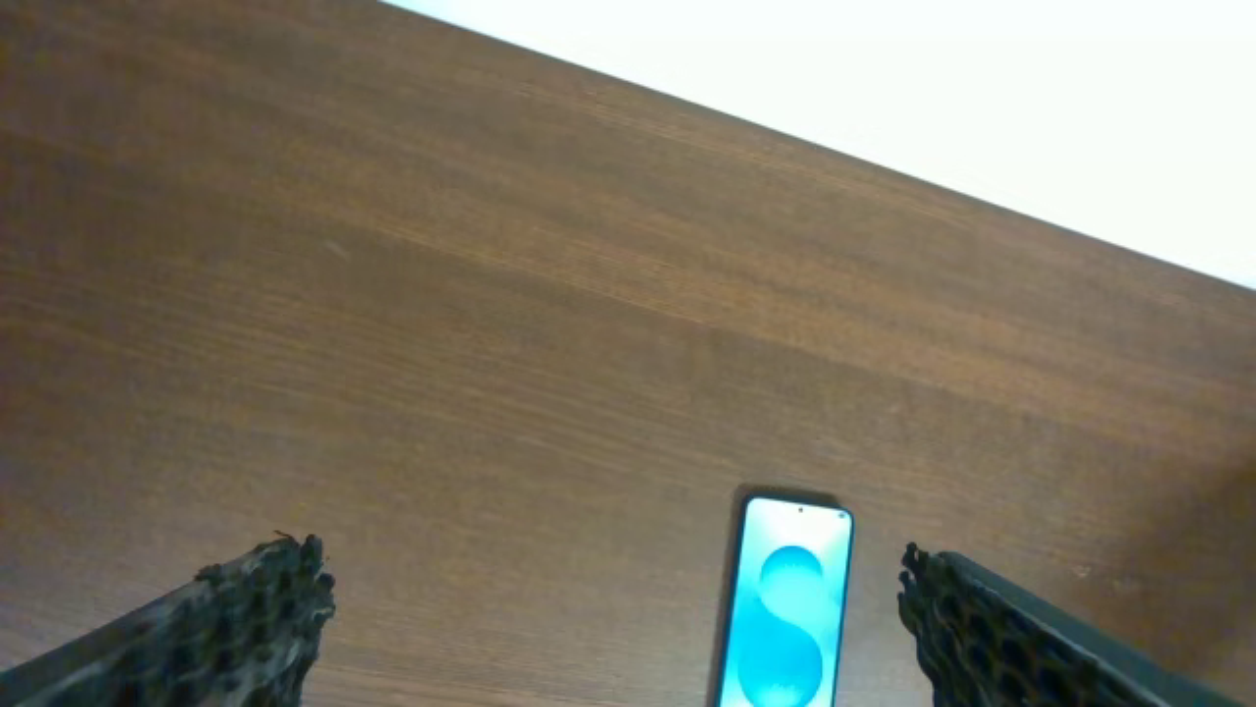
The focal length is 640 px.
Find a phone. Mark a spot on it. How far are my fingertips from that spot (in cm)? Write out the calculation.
Where the fingertips would meet: pixel (623, 580), depth ~ 9.5 cm
Phone: pixel (795, 537), depth ~ 41.0 cm
Ahead = object depth - fingertip depth = 41.0 - 9.5 = 31.5 cm
Right of the fingertips ~ 10.8 cm
Down from the fingertips ~ 8.4 cm
Straight-line distance = sqrt(ahead**2 + right**2 + down**2) = sqrt(31.5**2 + 10.8**2 + 8.4**2) = 34.3 cm
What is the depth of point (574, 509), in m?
0.395
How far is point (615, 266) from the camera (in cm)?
42.0
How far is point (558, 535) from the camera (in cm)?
39.1
